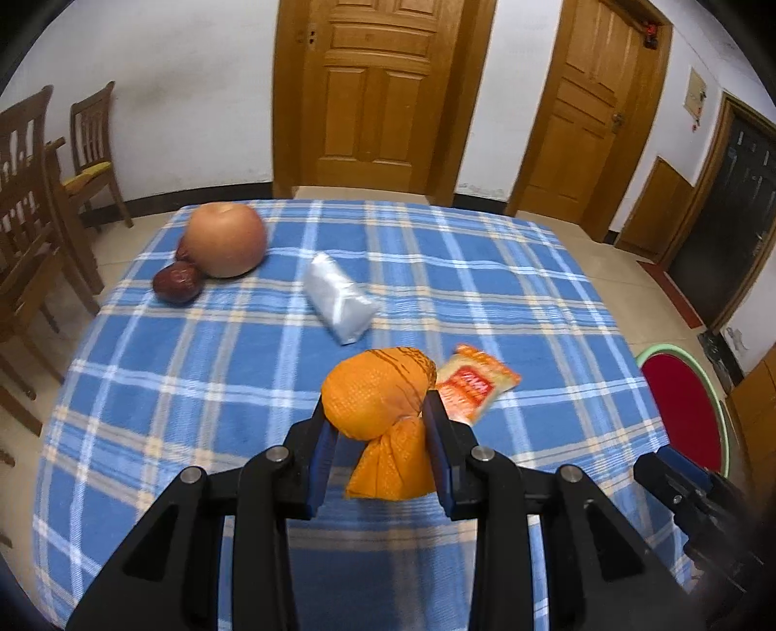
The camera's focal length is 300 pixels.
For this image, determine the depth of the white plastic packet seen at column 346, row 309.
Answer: 195 mm.
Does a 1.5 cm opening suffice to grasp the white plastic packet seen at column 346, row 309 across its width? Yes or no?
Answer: No.
